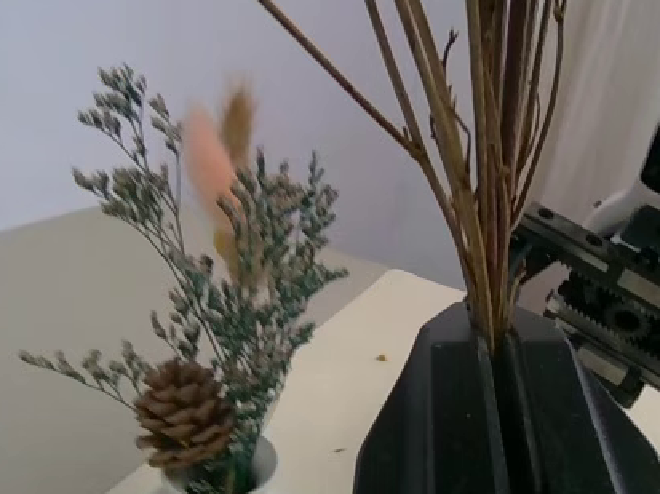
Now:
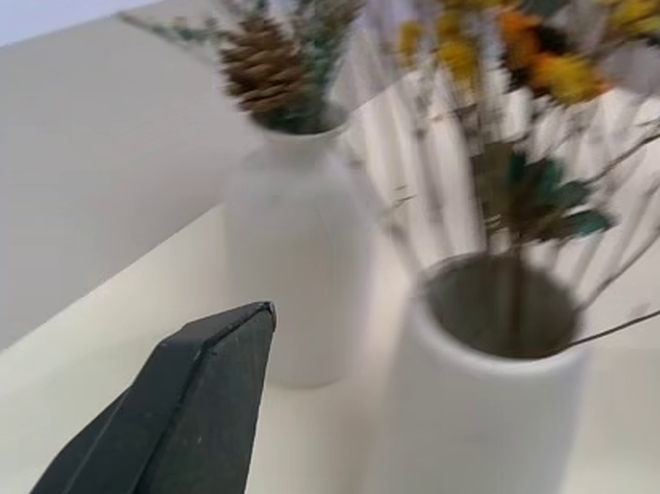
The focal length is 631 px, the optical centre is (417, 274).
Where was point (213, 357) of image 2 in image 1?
on the gripper
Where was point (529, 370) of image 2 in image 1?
out of view
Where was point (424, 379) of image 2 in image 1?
out of view
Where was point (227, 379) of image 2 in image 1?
on the gripper
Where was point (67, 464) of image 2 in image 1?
on the gripper
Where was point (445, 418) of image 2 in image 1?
out of view
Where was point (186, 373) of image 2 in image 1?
on the gripper
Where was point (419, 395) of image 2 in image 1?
out of view
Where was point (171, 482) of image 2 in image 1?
on the gripper
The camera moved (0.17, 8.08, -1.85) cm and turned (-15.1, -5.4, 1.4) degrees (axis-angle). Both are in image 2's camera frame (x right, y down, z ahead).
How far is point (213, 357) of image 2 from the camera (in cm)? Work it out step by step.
In image 1: it moves with the camera, so can't triangulate
Depth ≈ 7.8 cm
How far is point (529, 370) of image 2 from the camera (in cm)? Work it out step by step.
In image 1: out of view, so can't triangulate
Depth ≈ 18.8 cm
